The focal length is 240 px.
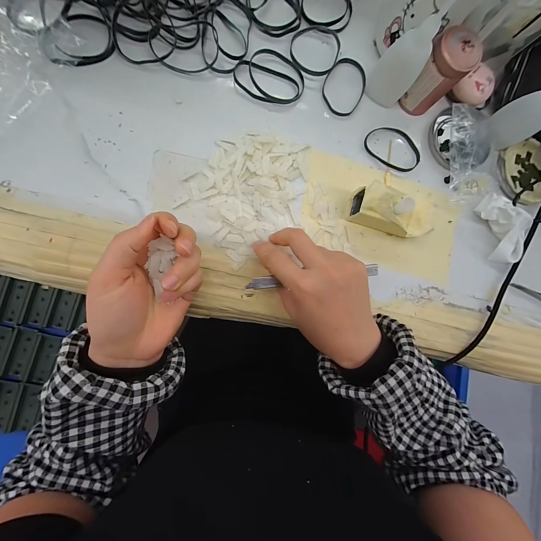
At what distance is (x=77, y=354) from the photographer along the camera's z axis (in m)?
0.179

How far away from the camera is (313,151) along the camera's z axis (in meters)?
0.272

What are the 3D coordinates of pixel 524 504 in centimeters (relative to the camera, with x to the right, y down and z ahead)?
(51.7, 47.7, 48.6)

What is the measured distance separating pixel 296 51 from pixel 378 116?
0.119 meters

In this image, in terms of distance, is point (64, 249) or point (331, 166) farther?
point (331, 166)

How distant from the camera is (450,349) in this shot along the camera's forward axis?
0.927 feet

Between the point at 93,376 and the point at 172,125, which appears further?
the point at 172,125

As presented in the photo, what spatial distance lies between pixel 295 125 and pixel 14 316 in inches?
24.62

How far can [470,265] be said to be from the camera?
29.5 cm

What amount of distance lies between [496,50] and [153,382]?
1.707 feet

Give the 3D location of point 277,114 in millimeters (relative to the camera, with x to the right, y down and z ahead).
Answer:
(7, -175, 267)

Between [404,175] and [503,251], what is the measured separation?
0.155 m

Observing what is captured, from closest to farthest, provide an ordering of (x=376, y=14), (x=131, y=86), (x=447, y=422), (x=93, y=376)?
(x=93, y=376)
(x=447, y=422)
(x=131, y=86)
(x=376, y=14)

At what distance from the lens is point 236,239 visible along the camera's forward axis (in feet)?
0.832

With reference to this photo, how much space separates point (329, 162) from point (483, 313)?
26.3 cm

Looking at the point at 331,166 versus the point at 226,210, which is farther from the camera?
the point at 331,166

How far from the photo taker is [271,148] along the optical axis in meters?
0.255

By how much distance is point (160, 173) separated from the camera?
9.81 inches

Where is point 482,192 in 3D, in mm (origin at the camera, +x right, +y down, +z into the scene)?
(260, -95, 292)

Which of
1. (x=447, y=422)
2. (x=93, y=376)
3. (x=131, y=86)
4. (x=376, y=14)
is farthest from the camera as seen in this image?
(x=376, y=14)

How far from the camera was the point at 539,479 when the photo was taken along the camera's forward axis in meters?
0.475

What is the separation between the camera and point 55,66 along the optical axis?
233mm

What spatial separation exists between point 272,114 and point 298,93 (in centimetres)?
4.0
